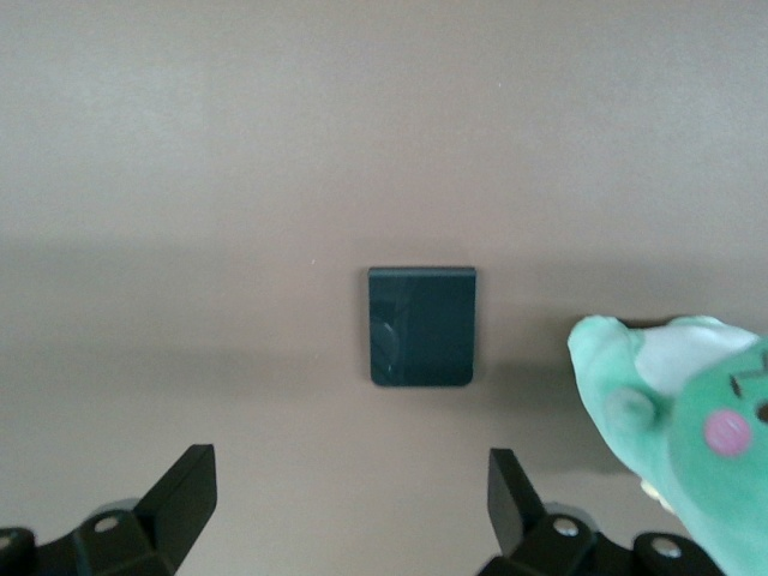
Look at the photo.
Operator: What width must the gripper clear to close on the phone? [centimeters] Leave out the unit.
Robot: 7.2
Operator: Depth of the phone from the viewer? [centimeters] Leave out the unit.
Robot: 31.5
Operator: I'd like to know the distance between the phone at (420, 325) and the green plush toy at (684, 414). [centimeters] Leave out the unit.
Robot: 15.9
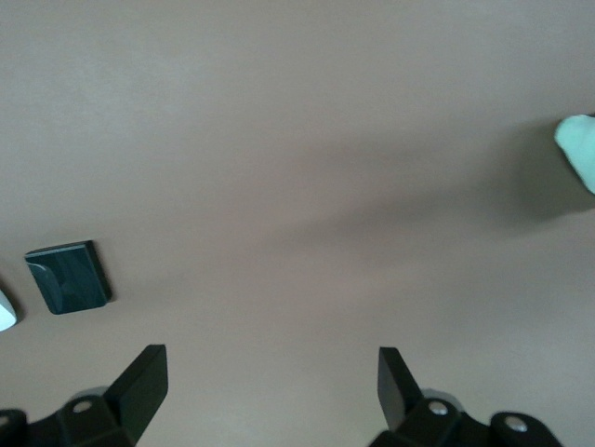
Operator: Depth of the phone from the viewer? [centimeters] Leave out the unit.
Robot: 42.7
